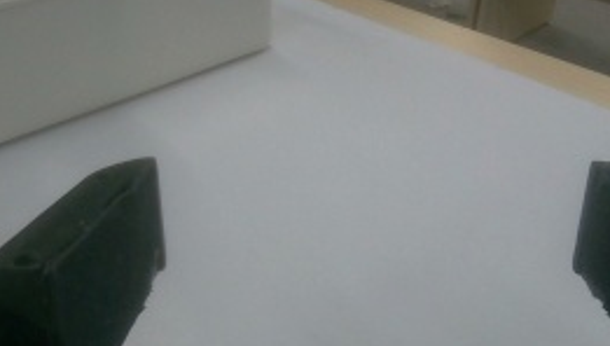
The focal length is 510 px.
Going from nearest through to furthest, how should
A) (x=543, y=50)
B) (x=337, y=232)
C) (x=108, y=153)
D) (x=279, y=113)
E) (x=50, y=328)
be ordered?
1. (x=50, y=328)
2. (x=337, y=232)
3. (x=108, y=153)
4. (x=279, y=113)
5. (x=543, y=50)

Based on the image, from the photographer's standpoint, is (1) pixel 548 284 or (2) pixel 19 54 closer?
(1) pixel 548 284

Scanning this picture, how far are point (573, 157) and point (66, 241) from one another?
1.082 feet

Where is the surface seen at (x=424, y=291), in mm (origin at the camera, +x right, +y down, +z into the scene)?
(58, 57, 247)

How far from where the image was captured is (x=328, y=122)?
36.3 centimetres

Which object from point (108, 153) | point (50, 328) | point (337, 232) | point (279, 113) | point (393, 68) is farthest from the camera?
point (393, 68)

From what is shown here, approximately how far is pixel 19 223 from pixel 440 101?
0.29m

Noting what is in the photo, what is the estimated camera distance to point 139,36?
14.42 inches

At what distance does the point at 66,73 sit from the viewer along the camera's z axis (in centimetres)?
34.8

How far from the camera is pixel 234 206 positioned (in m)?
0.30

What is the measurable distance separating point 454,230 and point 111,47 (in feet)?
0.86

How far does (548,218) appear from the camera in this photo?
11.11 inches

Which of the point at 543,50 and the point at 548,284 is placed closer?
the point at 548,284

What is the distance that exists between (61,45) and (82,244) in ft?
1.02

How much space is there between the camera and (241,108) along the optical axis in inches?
14.98

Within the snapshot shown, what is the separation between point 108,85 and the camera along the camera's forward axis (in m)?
0.37

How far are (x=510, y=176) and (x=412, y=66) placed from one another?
0.498 feet

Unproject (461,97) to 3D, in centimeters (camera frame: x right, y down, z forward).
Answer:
(12.1, -5.9, 38.6)

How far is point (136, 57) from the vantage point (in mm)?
374

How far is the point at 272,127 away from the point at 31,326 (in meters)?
0.30

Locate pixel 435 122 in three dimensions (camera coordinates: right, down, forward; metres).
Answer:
(0.094, -0.036, 0.360)

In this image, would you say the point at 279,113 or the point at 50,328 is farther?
the point at 279,113

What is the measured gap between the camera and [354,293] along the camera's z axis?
248mm
